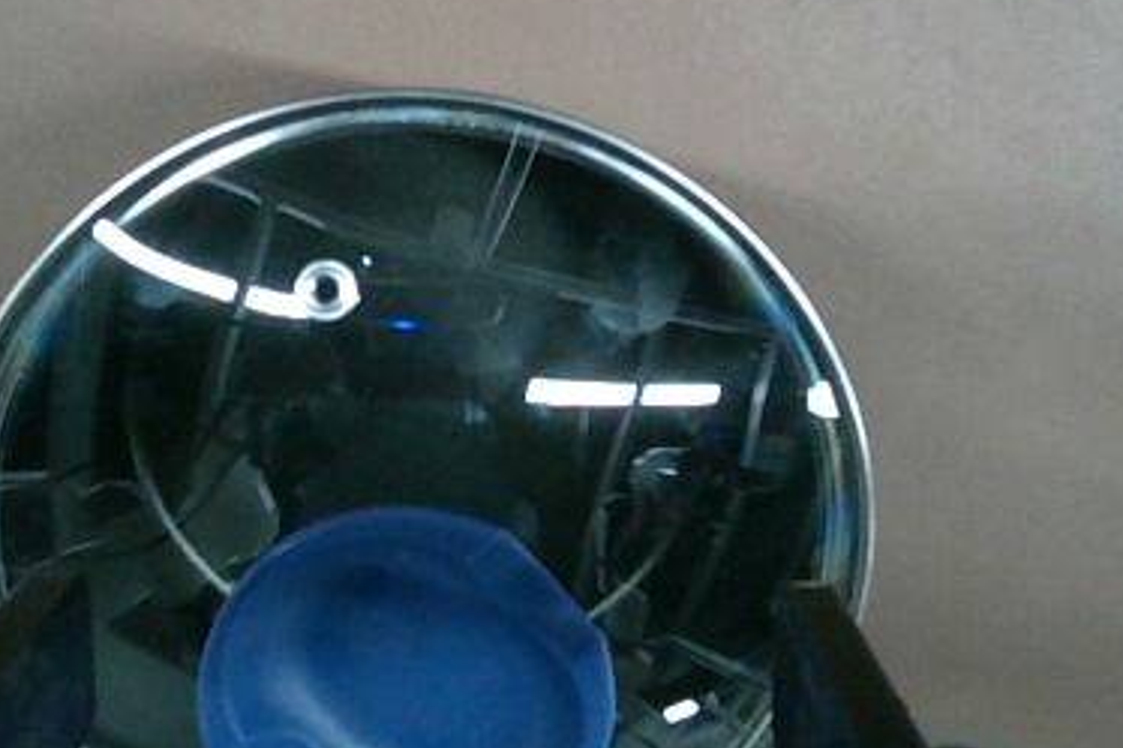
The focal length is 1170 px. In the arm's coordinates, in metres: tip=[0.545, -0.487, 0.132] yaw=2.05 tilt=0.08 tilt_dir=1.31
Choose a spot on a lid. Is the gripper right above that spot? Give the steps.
Lid: at (355, 301)
Going straight down, the gripper lands at: (434, 630)
Gap right in the picture ≈ -0.015 m
Gap up in the picture ≈ 0.034 m
Picture right, in the arm's axes = (cos(yaw), sin(yaw)) = (cos(2.05), sin(2.05)) = (-0.461, 0.887)
Picture up, in the arm's axes = (-sin(yaw), cos(yaw)) = (-0.887, -0.461)
Move = gap right × picture right + gap up × picture up = -0.015 × (-0.461, 0.887) + 0.034 × (-0.887, -0.461) = (-0.023, -0.029) m
New position = tip + move = (0.545, -0.487) + (-0.023, -0.029) = (0.522, -0.516) m
Distance to move = √((-0.023)² + (-0.029)²) = 0.037 m
Lined up (within 0.02 m)? 0.037 ≥ 0.02, so no
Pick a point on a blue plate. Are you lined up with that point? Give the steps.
Blue plate: at (409, 674)
Going straight down, the gripper lands at: (434, 630)
Gap right in the picture ≈ -0.004 m
Gap up in the picture ≈ -0.006 m
Picture right, in the arm's axes = (cos(yaw), sin(yaw)) = (cos(2.05), sin(2.05)) = (-0.461, 0.887)
Picture up, in the arm's axes = (-sin(yaw), cos(yaw)) = (-0.887, -0.461)
Move = gap right × picture right + gap up × picture up = -0.004 × (-0.461, 0.887) + (-0.006) × (-0.887, -0.461) = (0.007, -0.001) m
New position = tip + move = (0.545, -0.487) + (0.007, -0.001) = (0.552, -0.488) m
Distance to move = √(0.007² + (-0.001)²) = 0.007 m
Lined up (within 0.02 m)? 0.007 < 0.02, so yes
